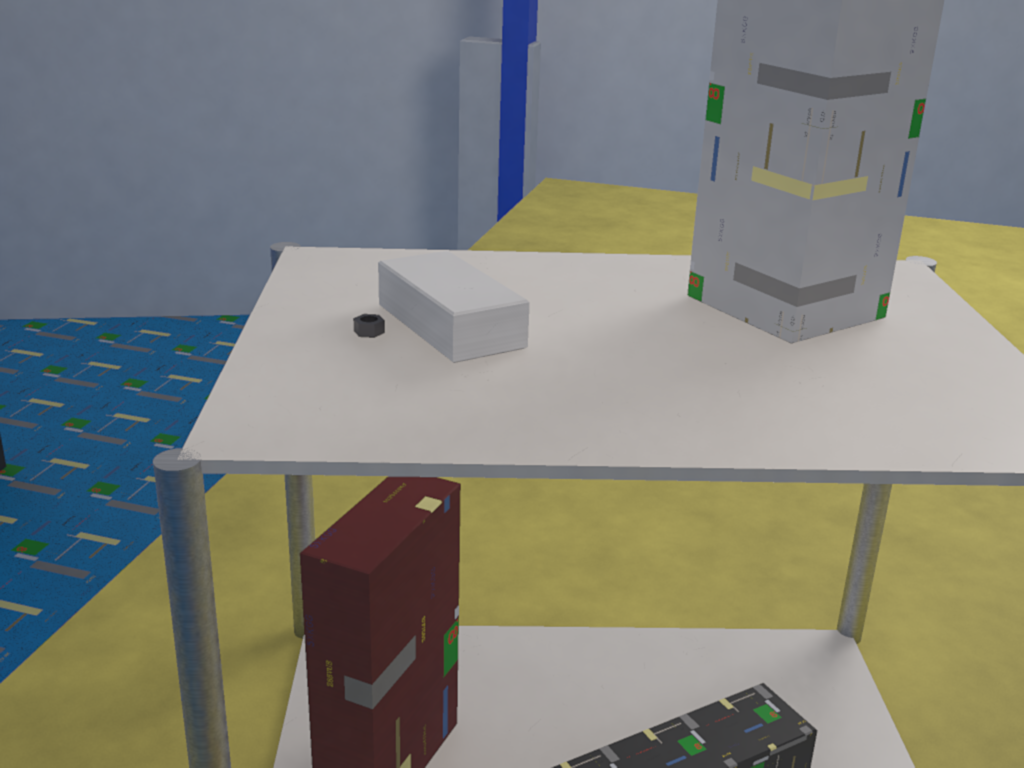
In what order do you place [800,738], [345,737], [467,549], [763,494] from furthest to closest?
[763,494]
[467,549]
[800,738]
[345,737]

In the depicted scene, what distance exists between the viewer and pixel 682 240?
1.550 meters

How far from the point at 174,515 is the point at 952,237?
143.2cm

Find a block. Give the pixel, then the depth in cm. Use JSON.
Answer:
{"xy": [453, 305], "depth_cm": 49.3}

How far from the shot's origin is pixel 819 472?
1.374ft

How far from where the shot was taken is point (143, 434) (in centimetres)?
238.7

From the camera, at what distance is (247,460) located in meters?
0.411

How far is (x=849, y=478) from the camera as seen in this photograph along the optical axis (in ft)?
1.379

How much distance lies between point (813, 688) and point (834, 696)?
0.044ft

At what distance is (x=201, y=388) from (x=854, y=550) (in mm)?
2096

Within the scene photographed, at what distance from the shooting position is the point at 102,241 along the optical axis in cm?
288.7

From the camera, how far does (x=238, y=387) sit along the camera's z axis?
0.467 m

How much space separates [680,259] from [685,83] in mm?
2411

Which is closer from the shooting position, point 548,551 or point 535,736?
point 535,736

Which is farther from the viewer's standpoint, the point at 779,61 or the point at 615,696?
the point at 615,696

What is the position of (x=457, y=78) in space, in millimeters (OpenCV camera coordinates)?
(-137, -768, 2832)

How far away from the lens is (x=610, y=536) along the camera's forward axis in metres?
0.864

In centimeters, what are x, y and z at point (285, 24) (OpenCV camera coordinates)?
(-54.8, -87.0, 272.3)
